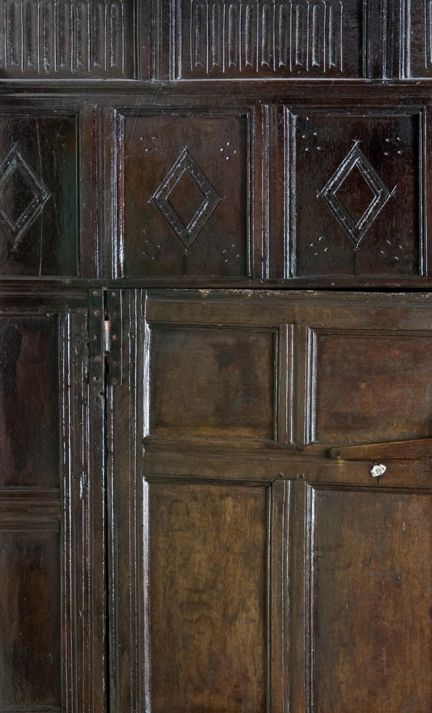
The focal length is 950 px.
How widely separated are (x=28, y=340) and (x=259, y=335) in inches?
23.1

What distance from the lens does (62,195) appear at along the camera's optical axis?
2467mm

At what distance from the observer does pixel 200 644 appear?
2.32 meters

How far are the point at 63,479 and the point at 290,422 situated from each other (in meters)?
0.59

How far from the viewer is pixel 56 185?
2470 millimetres

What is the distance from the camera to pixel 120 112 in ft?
8.09

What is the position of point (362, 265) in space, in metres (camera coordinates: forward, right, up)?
(2.37, 0.36, 0.22)

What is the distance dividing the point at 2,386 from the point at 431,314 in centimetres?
109

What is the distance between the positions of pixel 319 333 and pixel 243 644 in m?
0.80

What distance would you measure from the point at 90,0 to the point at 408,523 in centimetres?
152

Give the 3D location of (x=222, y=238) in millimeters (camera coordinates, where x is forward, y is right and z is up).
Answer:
(2416, 17, 291)

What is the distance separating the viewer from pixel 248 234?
2.41 metres

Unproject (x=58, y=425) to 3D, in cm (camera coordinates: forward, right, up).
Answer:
(241, -39, -18)

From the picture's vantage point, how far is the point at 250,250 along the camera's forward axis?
94.4 inches

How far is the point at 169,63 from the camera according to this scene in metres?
2.46

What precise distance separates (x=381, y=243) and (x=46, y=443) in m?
0.98

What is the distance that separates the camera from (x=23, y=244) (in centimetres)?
247

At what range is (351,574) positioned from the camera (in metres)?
2.29
